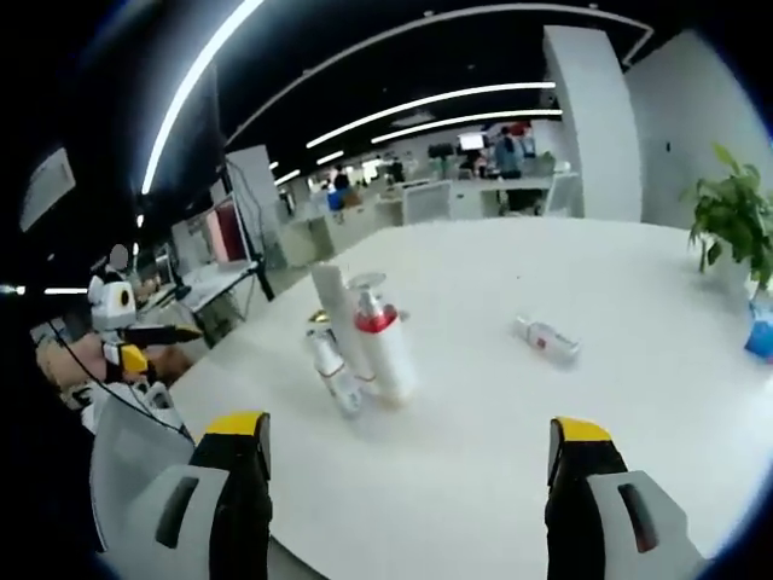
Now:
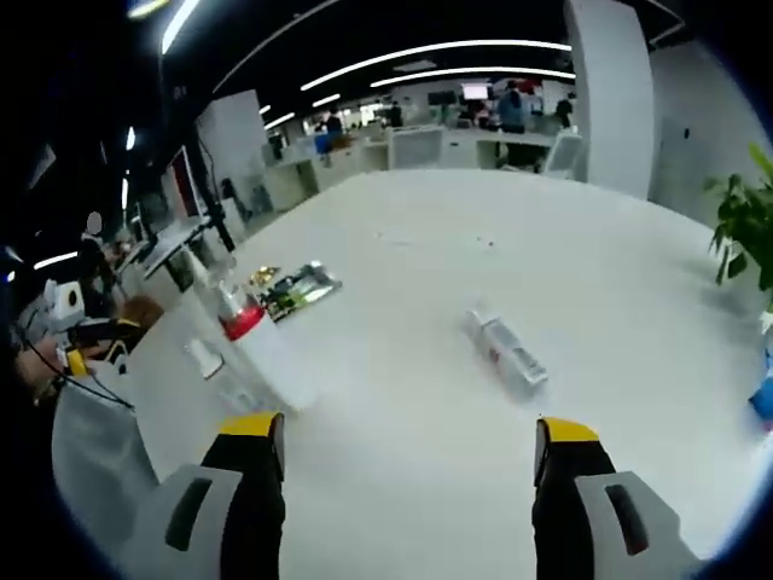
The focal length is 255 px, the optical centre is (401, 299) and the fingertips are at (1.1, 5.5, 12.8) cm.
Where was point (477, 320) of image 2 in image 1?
[524, 324]
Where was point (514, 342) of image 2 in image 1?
[554, 332]
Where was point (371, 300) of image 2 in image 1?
[437, 321]
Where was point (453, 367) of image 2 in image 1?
[513, 356]
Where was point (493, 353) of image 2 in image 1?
[540, 341]
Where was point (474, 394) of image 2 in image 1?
[532, 370]
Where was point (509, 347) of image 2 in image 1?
[552, 335]
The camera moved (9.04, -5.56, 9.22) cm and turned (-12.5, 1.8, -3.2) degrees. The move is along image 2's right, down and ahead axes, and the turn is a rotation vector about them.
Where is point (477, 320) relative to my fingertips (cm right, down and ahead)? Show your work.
Same point in image 1: (524, 324)
Lens distortion: small
Corrected for the turn = (524, 324) rotated by (12.5, -1.8, 3.2) degrees = (514, 275)
Shift in y = 275 − 320 = -45 px
Pixels from centre = 275 − 299 = -24 px
Depth = (focal length × move down − pixels from centre × move ahead) ÷ shift = (255 × (-5.56) − (-24) × 9.22) ÷ (-45) = (-1417.8 − (-221.28)) ÷ (-45) = -1196.52 ÷ (-45) = 26.6 cm
Right of the camera ≈ 8.2 cm
Down from the camera ≈ 2.3 cm
Offset = (right, down, depth) − fingertips = (8.2, 2.3, 26.6) − (1.1, 5.5, 12.8) = (7.1, -3.2, 13.8) cm
Between the fingers? no
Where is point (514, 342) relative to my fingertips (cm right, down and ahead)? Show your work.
Same point in image 1: (554, 332)
Lens distortion: significant, but it mostly cancels in the depth
Corrected for the turn = (554, 332) rotated by (12.5, -1.8, 3.2) degrees = (542, 284)
Shift in y = 284 − 342 = -58 px
Pixels from centre = 284 − 299 = -15 px
Depth = (focal length × move down − pixels from centre × move ahead) ÷ shift = (255 × (-5.56) − (-15) × 9.22) ÷ (-58) = (-1417.8 − (-138.3)) ÷ (-58) = -1279.5 ÷ (-58) = 22.1 cm
Right of the camera ≈ 10.6 cm
Down from the camera ≈ 4.0 cm
Offset = (right, down, depth) − fingertips = (10.6, 4.0, 22.1) − (1.1, 5.5, 12.8) = (9.5, -1.5, 9.3) cm
Between the fingers? no
